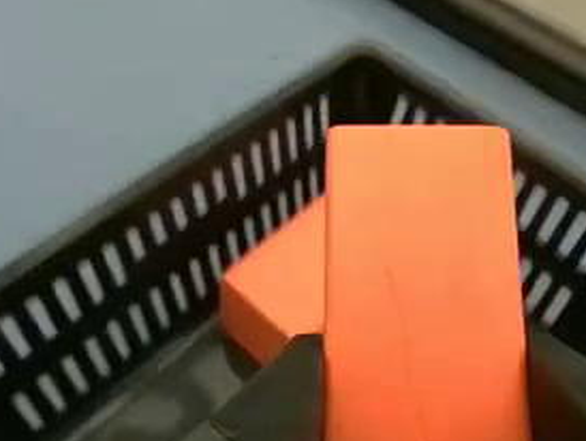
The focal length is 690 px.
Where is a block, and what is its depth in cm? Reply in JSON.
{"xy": [424, 332], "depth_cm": 10.0}
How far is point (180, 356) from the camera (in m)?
0.196
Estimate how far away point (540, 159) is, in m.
0.185
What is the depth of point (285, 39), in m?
0.286
